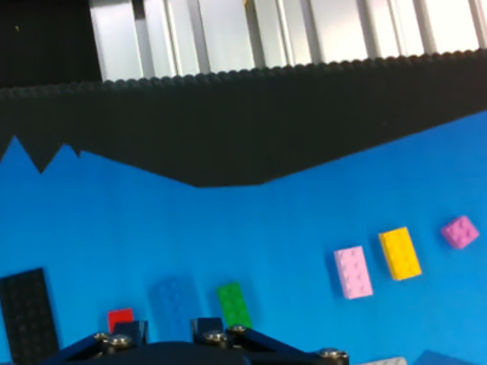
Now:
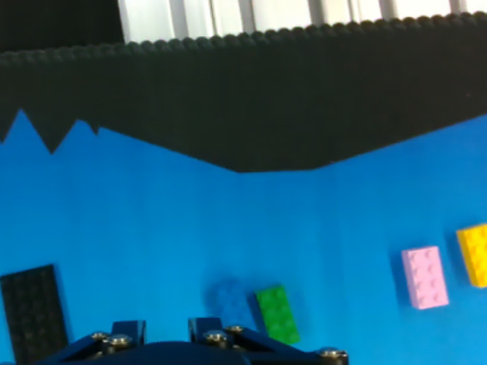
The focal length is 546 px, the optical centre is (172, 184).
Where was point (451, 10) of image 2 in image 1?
[368, 56]
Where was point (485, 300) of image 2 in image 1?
[403, 290]
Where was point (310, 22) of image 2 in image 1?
[254, 65]
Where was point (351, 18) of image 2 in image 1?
[287, 63]
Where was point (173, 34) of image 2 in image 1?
[142, 74]
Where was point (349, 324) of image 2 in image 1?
[292, 313]
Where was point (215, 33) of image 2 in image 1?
[176, 74]
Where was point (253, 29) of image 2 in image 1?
[208, 71]
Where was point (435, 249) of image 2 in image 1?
[359, 249]
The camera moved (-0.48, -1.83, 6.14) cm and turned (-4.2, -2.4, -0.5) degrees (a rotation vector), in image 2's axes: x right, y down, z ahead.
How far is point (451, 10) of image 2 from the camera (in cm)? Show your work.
Match in image 1: (368, 56)
Lens distortion: small
With the camera's turn undone = (368, 56) rotated by (4.2, 2.4, 0.5) degrees = (400, 12)
Shift in x = 400 - 451 = -51 px
Pixels from centre = 400 - 172 = 228 px
Depth = (focal length * move right - pixels from centre * move ahead) / shift = (546 * (-0.48) - 228 * 6.14) / (-51) = (-262.08 - 1399.92) / (-51) = -1662 / (-51) = 32.6 cm
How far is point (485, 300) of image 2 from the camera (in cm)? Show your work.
Match in image 1: (403, 290)
Lens distortion: small
With the camera's turn undone = (403, 290) rotated by (4.2, 2.4, 0.5) degrees = (427, 253)
Shift in x = 427 - 485 = -58 px
Pixels from centre = 427 - 172 = 255 px
Depth = (focal length * move right - pixels from centre * move ahead) / shift = (546 * (-0.48) - 255 * 6.14) / (-58) = (-262.08 - 1565.7) / (-58) = -1827.78 / (-58) = 31.5 cm
